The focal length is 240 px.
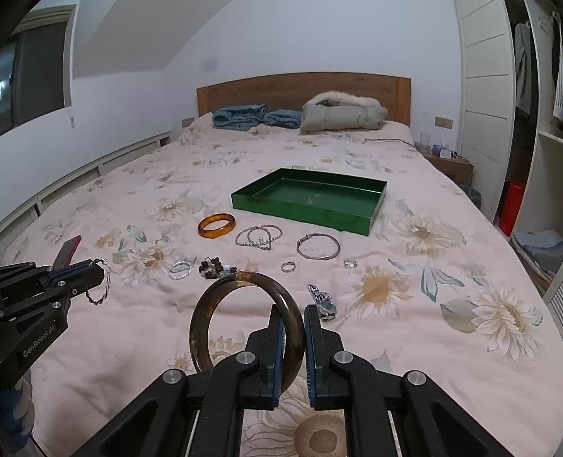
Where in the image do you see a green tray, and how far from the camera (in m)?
[304,213], 0.440 m

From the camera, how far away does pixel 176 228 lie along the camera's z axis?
1.523 ft

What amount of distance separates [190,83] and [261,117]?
1.052 metres

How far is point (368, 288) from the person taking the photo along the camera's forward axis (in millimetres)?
282

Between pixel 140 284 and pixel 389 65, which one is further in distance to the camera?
pixel 389 65

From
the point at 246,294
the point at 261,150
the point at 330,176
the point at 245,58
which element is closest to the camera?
the point at 246,294

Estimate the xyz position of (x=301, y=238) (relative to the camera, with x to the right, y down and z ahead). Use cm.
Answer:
(3.4, 1.7, 40.2)

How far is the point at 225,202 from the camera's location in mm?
555

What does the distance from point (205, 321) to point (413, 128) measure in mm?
2060

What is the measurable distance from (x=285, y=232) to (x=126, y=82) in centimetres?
225.4

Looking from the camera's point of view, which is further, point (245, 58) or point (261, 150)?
point (245, 58)

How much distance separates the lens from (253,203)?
1.611 ft

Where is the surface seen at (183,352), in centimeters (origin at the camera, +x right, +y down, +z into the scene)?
(-11.1, 13.4, 22.3)

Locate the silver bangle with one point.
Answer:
[101,290]

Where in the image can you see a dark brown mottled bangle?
(226, 289)

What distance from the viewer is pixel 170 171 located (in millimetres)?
929

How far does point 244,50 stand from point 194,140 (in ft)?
3.176

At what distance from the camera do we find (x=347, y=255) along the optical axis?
350 millimetres

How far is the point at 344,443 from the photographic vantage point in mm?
132

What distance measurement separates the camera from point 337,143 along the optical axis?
1.184m
